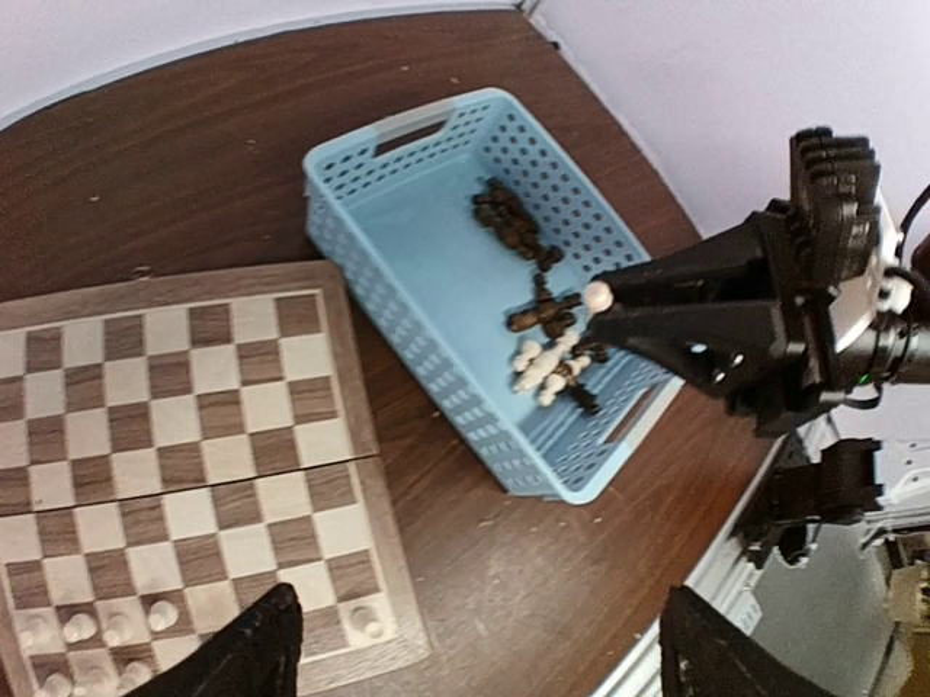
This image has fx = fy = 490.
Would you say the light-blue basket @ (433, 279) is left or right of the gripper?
left
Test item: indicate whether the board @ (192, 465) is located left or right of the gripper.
left
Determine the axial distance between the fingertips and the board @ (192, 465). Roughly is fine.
15 centimetres
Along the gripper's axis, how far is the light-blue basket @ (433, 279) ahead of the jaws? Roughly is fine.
33 centimetres
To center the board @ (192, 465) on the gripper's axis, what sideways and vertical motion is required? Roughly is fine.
left by 18 centimetres; down by 8 centimetres
